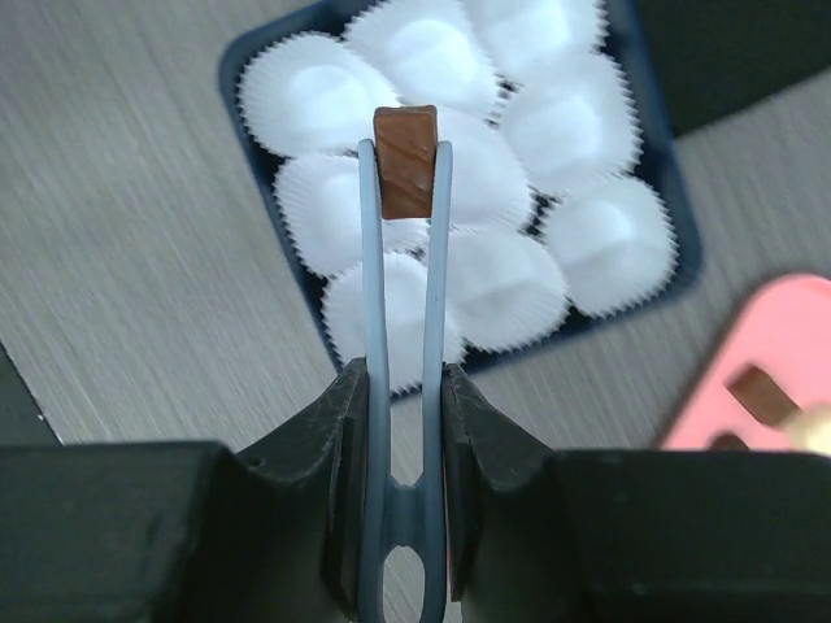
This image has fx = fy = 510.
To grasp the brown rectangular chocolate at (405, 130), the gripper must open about 0.7 inches.
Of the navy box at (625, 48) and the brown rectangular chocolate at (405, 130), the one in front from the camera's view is the brown rectangular chocolate.
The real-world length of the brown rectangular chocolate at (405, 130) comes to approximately 1.2 inches.
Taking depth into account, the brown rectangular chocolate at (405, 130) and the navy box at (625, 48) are 6.0 inches apart.
